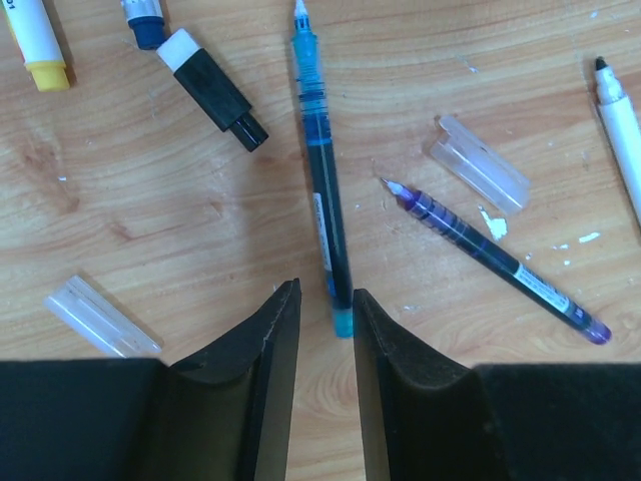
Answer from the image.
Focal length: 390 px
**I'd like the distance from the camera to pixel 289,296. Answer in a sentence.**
It's 12.7 centimeters away.

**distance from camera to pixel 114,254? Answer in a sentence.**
It's 14.7 centimeters away.

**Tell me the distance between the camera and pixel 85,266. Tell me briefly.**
Approximately 14.7 centimeters.

